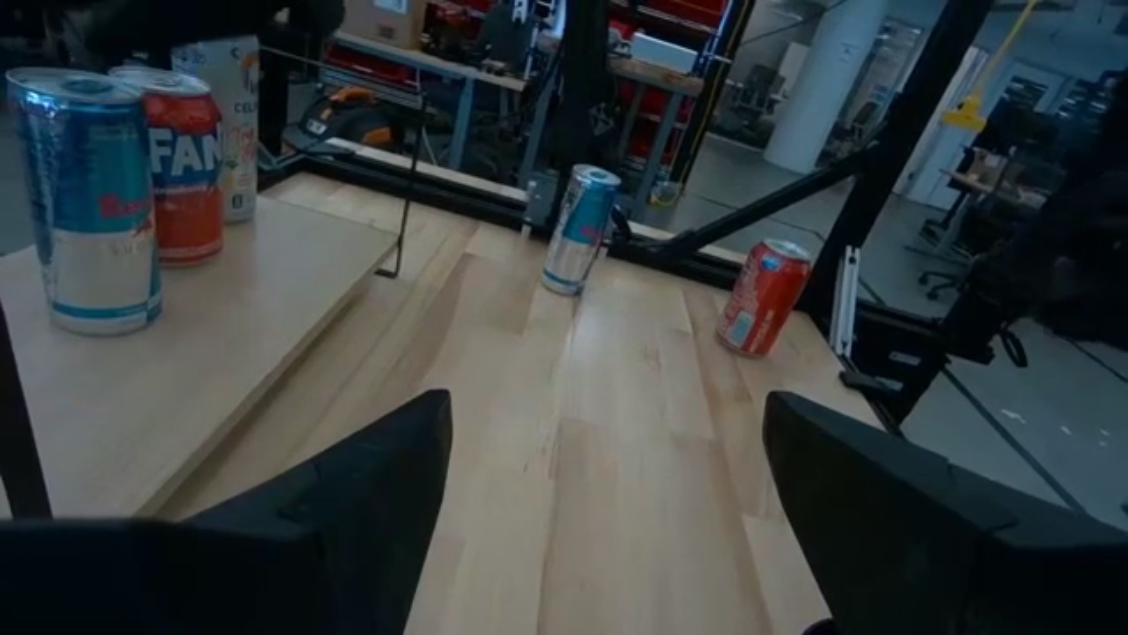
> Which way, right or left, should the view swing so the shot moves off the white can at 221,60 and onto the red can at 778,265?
right
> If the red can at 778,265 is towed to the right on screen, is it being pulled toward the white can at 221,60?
no
